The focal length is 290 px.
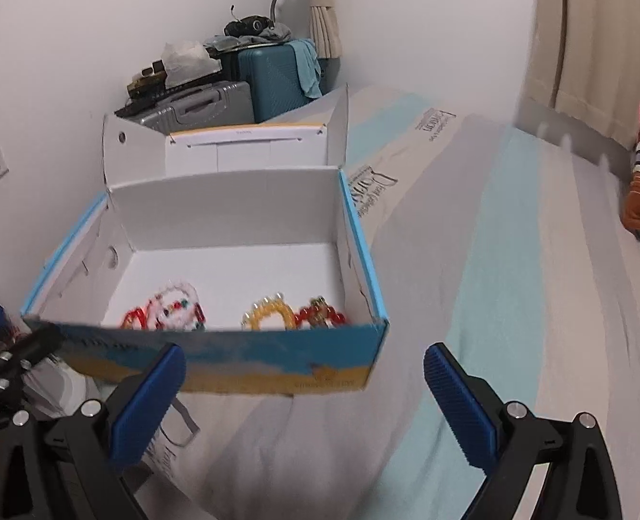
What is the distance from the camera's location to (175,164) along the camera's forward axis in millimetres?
545

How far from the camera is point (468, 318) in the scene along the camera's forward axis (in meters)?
0.330

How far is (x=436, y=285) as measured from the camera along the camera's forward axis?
373 mm

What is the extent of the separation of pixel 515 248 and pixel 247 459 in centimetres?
50.7

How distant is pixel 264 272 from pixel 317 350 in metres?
0.200

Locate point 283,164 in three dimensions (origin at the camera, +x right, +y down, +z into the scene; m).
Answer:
(-0.072, -0.192, 0.567)

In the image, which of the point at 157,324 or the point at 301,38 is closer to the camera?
the point at 157,324

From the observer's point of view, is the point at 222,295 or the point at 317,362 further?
the point at 222,295

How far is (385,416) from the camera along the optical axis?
248 mm

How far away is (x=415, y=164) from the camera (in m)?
0.664

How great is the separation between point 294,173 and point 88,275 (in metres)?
0.299

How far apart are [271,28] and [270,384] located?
1.207 meters

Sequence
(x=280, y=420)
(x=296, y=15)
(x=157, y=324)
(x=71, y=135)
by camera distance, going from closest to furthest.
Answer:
(x=280, y=420) → (x=157, y=324) → (x=71, y=135) → (x=296, y=15)

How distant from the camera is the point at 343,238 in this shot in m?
0.338

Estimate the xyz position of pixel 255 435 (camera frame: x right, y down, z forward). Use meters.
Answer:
(-0.058, 0.163, 0.235)

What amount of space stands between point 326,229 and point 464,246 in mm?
227

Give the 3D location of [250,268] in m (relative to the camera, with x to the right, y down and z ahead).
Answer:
(-0.094, 0.012, 0.388)

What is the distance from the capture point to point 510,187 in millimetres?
604

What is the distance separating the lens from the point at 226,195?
14.42 inches

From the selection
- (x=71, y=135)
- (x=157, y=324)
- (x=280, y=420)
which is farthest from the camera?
(x=71, y=135)

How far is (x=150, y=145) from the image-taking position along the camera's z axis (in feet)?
1.533

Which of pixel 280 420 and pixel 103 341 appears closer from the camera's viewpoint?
pixel 103 341

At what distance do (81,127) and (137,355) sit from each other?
0.910 meters
